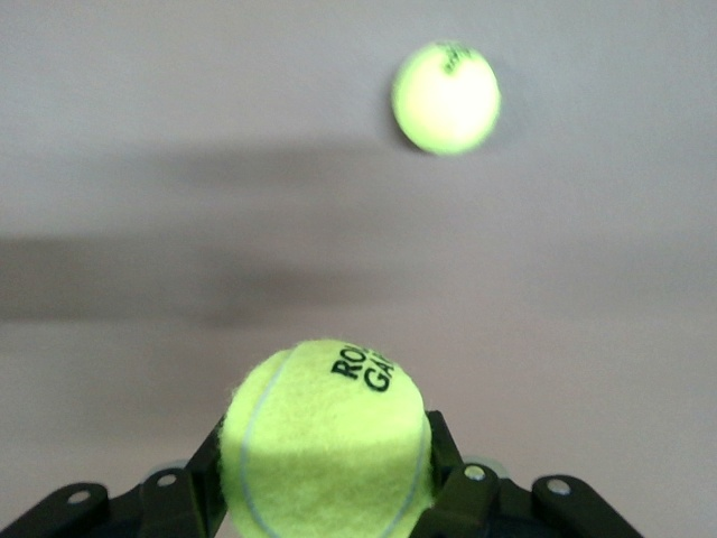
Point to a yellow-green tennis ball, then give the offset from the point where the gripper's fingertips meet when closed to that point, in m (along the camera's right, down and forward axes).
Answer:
(328,439), offset (0.002, -0.016, -0.052)

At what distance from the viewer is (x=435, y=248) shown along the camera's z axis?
0.355 meters

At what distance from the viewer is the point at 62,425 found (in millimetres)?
427

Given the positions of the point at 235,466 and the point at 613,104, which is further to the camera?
the point at 613,104

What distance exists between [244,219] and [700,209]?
362mm

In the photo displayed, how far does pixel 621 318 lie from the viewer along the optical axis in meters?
0.371

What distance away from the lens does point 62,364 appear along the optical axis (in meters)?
0.404

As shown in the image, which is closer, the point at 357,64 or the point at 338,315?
the point at 357,64

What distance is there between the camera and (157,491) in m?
0.106

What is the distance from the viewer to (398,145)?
330 millimetres

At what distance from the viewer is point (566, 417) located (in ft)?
1.333

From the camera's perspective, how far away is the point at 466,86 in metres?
0.267

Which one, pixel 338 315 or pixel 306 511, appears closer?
pixel 306 511

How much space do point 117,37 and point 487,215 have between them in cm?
30.6

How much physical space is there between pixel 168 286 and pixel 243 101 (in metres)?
0.169

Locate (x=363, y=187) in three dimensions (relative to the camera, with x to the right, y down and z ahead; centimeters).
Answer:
(0.2, -6.5, 34.1)

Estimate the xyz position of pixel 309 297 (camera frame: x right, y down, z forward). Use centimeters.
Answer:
(-4.4, 2.3, 37.3)

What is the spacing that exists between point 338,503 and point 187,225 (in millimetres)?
297
